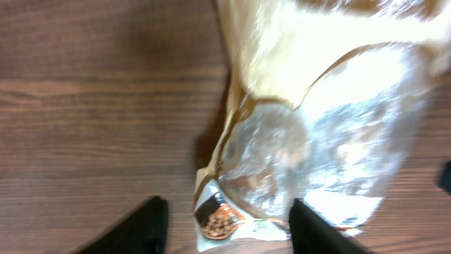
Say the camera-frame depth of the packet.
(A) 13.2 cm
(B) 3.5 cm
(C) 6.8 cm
A
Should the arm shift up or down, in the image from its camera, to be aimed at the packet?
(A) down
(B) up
B
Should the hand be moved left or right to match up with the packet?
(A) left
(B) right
B
